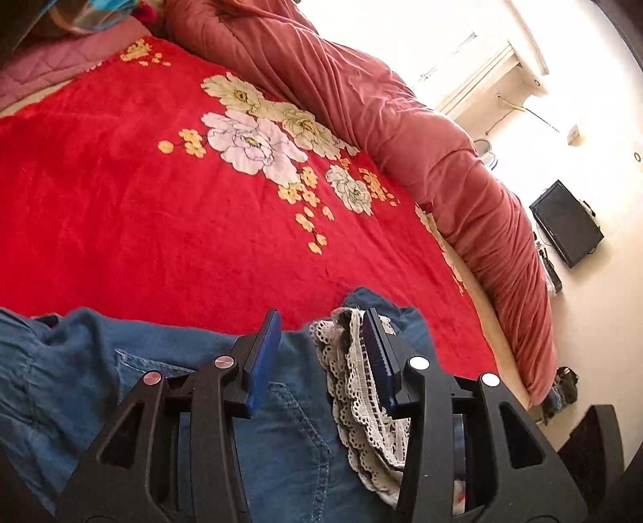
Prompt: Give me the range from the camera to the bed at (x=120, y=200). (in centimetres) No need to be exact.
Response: 13 centimeters

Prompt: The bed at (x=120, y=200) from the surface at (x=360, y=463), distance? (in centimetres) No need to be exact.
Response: 24 centimeters

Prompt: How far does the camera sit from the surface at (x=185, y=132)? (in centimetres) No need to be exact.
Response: 21 centimeters

